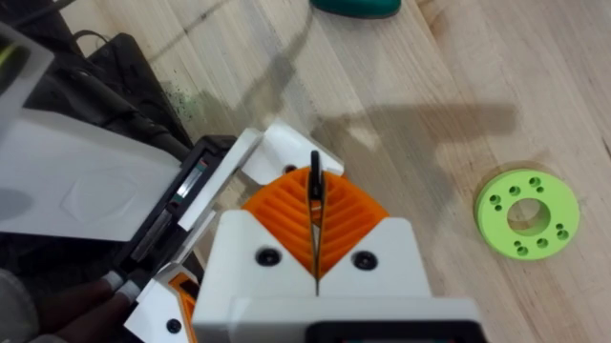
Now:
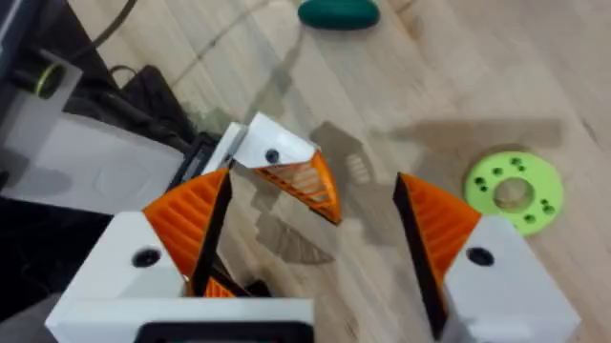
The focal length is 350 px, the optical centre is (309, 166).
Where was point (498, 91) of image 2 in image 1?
[521, 103]
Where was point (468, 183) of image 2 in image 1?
[482, 200]
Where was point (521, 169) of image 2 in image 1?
[539, 189]
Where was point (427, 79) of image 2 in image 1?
[446, 82]
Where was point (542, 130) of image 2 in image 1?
[562, 148]
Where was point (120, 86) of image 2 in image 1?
[86, 55]
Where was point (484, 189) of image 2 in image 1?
[498, 207]
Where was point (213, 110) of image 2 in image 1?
[199, 93]
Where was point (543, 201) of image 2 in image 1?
[558, 225]
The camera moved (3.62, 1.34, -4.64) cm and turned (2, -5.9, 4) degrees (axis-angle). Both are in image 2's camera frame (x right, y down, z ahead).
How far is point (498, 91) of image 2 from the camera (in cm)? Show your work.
Match in image 1: (521, 103)
Lens distortion: small
With the camera's turn undone = (521, 103) rotated by (-2, 5.9, -4) degrees = (567, 95)
Disparity in x = 567 - 498 = 69 px
Pixels from centre = 567 - 309 = 258 px
Depth = (focal length × move right - pixels from centre × move ahead) / disparity = (350 × 3.62 - 258 × (-4.64)) / 69 = (1267 - (-1197.12)) / 69 = 2464.12 / 69 = 35.7 cm
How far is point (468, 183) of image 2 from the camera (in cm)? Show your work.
Match in image 1: (482, 200)
Lens distortion: small
With the camera's turn undone = (482, 200) rotated by (-2, 5.9, -4) degrees = (533, 201)
Disparity in x = 533 - 468 = 65 px
Pixels from centre = 533 - 309 = 224 px
Depth = (focal length × move right - pixels from centre × move ahead) / disparity = (350 × 3.62 - 224 × (-4.64)) / 65 = (1267 - (-1039.36)) / 65 = 2306.36 / 65 = 35.5 cm
